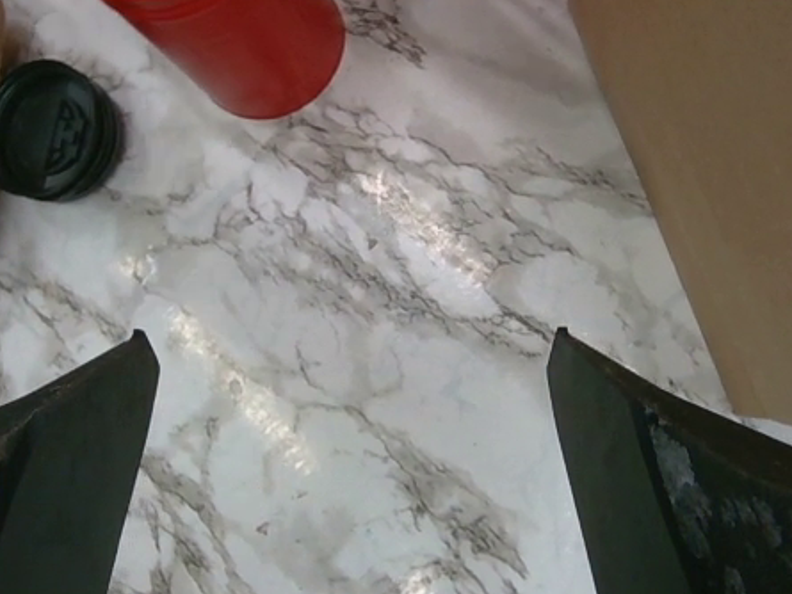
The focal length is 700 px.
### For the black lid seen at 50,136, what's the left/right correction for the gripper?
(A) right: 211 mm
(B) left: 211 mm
B

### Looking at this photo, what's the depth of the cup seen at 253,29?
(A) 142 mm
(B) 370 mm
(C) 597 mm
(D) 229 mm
B

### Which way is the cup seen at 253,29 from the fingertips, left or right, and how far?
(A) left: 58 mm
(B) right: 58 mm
A

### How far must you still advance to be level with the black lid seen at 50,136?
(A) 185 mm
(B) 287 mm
B

